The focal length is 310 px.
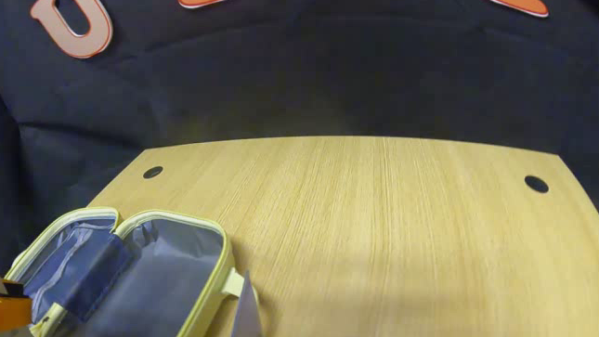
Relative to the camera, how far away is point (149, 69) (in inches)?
23.46

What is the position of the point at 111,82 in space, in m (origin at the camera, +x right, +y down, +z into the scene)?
(-0.445, -0.280, 0.624)

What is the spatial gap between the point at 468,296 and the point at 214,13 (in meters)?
0.649

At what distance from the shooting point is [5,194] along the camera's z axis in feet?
1.934

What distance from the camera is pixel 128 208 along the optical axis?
0.585 m

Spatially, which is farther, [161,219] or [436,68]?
[436,68]

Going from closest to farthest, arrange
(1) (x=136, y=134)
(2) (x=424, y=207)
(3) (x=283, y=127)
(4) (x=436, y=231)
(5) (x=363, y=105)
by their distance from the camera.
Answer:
1. (4) (x=436, y=231)
2. (2) (x=424, y=207)
3. (5) (x=363, y=105)
4. (3) (x=283, y=127)
5. (1) (x=136, y=134)

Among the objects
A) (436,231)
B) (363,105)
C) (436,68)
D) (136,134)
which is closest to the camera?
(436,231)

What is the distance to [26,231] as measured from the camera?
27.27 inches

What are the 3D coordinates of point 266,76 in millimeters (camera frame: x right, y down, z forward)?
(-57, -218, 591)

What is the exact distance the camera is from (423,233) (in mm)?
405

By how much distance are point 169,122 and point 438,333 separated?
759 mm

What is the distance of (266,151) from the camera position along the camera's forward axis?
27.03 inches

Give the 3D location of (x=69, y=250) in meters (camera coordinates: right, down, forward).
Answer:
(-0.452, 0.160, 0.442)

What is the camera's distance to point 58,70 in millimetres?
577

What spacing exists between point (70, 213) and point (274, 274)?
1.532 ft

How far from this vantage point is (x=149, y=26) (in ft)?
1.668

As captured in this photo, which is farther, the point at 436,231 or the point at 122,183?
the point at 122,183

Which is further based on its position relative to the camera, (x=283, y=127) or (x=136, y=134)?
(x=136, y=134)

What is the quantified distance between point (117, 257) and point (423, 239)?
18.46 inches

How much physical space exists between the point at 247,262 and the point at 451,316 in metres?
0.292

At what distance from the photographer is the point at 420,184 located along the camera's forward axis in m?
0.506

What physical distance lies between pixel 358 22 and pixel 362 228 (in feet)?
1.307
